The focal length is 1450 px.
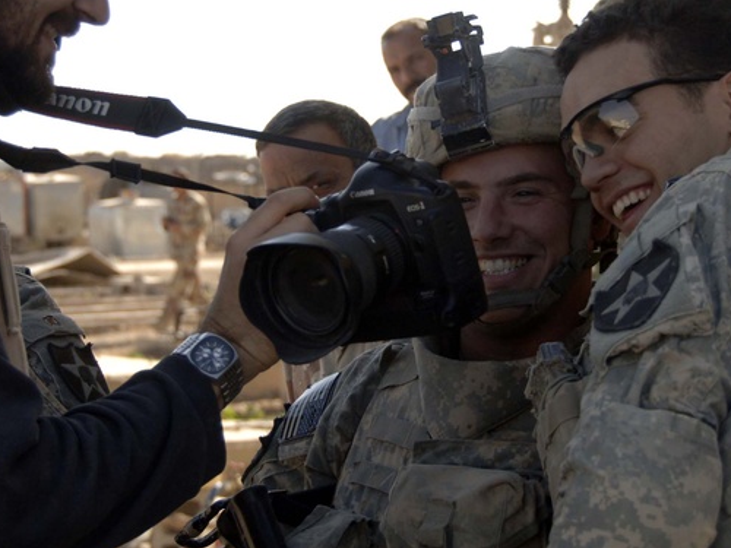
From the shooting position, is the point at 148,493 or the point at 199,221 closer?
the point at 148,493

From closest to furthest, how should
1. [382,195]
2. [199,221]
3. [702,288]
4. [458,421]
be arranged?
1. [702,288]
2. [382,195]
3. [458,421]
4. [199,221]

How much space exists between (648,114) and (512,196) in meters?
0.57

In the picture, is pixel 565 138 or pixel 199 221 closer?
pixel 565 138

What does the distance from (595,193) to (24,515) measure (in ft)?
3.68

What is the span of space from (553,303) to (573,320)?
11cm

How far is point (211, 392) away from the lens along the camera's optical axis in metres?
2.08

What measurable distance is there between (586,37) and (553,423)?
2.63 feet

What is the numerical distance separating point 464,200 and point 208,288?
22294mm

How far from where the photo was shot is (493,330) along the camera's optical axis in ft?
9.52

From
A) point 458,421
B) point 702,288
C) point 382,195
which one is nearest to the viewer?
point 702,288

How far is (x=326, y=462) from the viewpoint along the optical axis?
117 inches

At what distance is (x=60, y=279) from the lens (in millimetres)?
29352

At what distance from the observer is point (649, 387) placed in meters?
1.82

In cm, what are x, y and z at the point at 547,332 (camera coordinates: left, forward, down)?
(-36, 291, 12)

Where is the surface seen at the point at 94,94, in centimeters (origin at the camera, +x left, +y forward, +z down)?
(43, 229, -29)

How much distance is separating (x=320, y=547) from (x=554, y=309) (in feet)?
2.28

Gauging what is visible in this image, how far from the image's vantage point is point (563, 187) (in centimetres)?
290

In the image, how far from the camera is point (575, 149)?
2488 mm

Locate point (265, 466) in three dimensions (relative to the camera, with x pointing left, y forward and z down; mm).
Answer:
(206, 3018, 397)

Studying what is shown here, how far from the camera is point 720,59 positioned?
93.1 inches

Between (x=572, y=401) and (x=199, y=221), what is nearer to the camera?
(x=572, y=401)

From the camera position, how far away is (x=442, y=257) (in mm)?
2260
